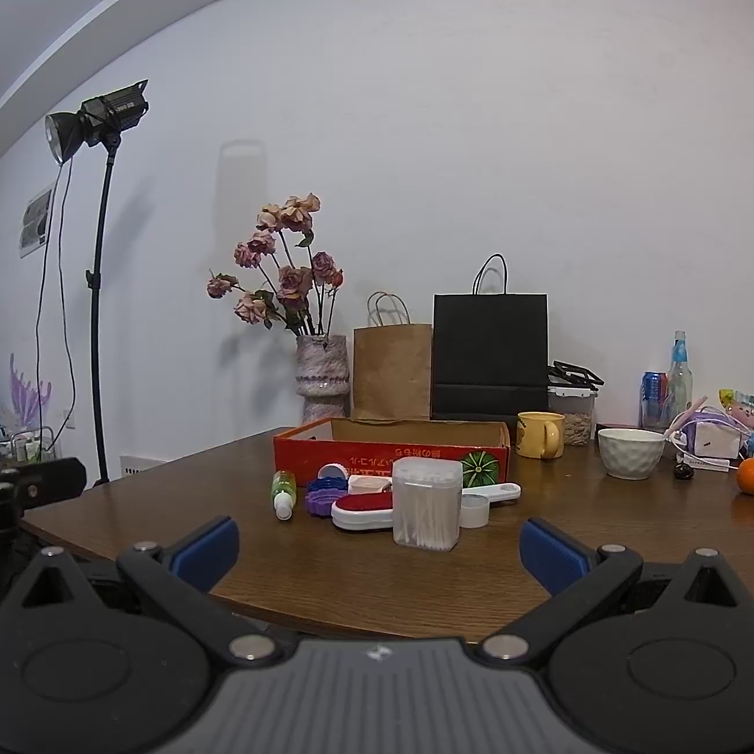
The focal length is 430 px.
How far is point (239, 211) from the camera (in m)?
1.161
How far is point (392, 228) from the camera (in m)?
1.031
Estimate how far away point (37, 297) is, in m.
1.567
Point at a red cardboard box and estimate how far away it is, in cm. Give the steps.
Pixel: (365, 446)
Endpoints: (274, 452), (509, 452)
Size in pixels = 509 - 274 = 235 px
Actual size: about 32.4 cm
Depth = focal length * actual size / size in pixels = 430 * 32.4 / 235 = 59.3 cm
